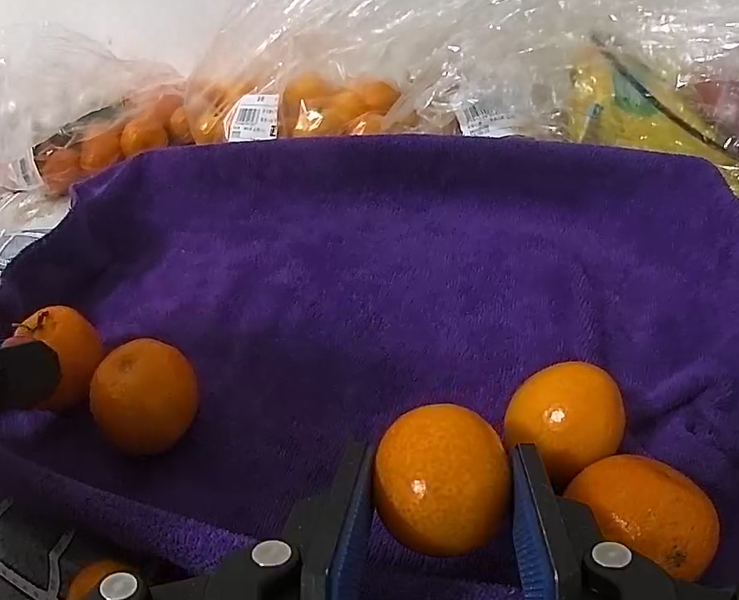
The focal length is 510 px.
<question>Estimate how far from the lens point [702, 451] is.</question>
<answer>0.127 m.</answer>
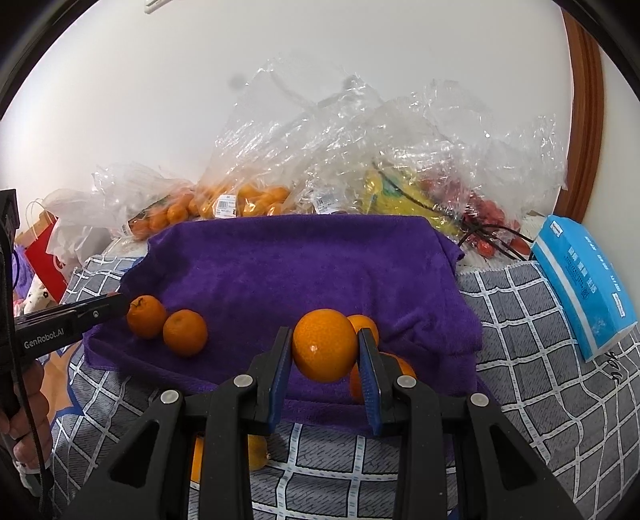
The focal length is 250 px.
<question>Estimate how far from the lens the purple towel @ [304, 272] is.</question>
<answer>0.250 m.</answer>
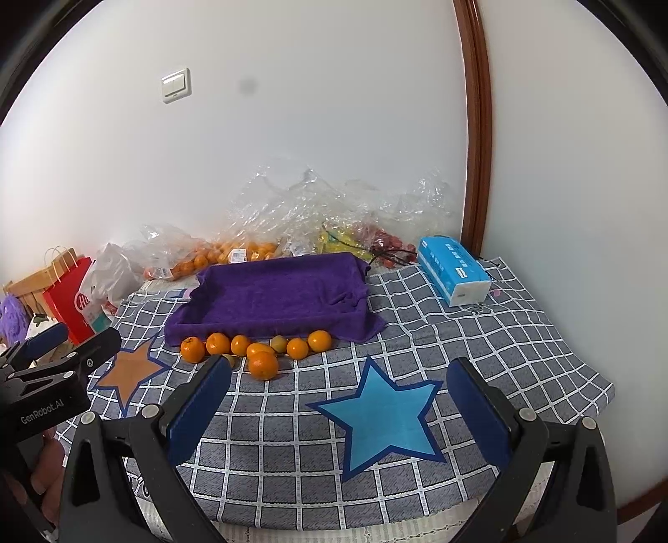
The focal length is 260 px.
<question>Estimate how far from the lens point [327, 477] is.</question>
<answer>0.218 m.</answer>
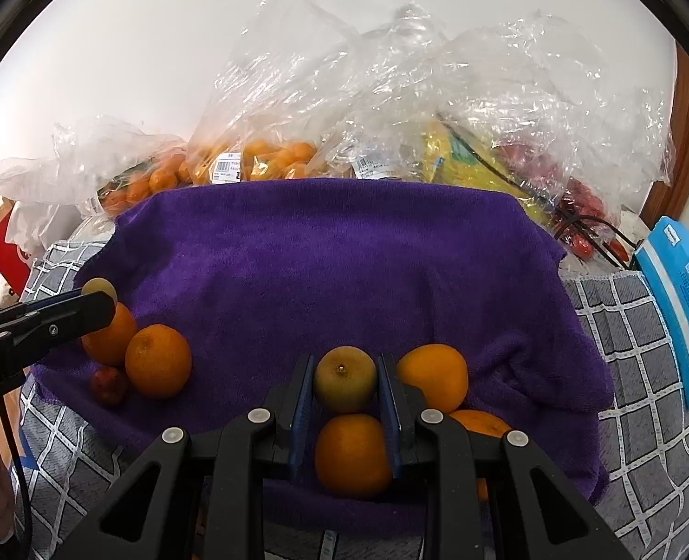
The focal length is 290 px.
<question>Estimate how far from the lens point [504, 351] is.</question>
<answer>0.132 m.</answer>
